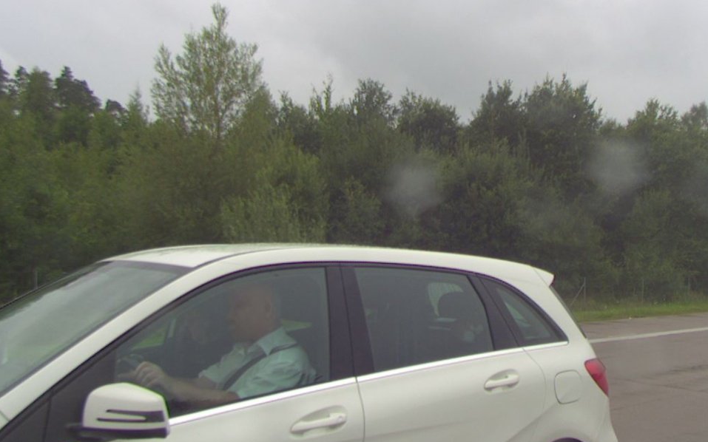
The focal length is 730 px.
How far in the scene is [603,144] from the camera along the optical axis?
4836 centimetres

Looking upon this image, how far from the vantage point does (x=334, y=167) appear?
33.1 metres

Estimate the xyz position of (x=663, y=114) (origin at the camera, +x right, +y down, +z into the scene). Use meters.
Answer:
(26.05, -8.65, 60.43)

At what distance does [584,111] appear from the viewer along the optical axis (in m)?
49.3

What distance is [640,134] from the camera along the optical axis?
54.9 m

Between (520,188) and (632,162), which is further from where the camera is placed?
(632,162)

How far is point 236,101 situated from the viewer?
26.0 meters

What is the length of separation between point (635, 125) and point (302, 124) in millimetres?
25024

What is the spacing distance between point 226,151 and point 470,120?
3029cm

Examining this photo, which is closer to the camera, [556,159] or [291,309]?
[291,309]

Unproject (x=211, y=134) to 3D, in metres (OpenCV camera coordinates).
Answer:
(-4.48, -2.64, 24.03)

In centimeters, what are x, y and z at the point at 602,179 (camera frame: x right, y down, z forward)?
(1672, -266, 4836)

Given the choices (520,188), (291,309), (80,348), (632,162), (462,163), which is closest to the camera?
(291,309)

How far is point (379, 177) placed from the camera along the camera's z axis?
3181 centimetres

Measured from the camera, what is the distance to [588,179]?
1984 inches

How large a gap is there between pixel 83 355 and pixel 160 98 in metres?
23.9

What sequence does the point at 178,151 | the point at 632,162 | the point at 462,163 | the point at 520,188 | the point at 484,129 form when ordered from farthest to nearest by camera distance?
the point at 484,129, the point at 632,162, the point at 462,163, the point at 520,188, the point at 178,151

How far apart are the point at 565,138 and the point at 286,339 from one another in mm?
48855

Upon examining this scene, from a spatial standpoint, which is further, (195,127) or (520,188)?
(520,188)

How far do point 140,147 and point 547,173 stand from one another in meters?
29.0

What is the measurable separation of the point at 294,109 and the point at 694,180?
2822 cm

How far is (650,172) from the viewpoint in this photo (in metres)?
49.3

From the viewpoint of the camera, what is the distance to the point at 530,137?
49191 mm
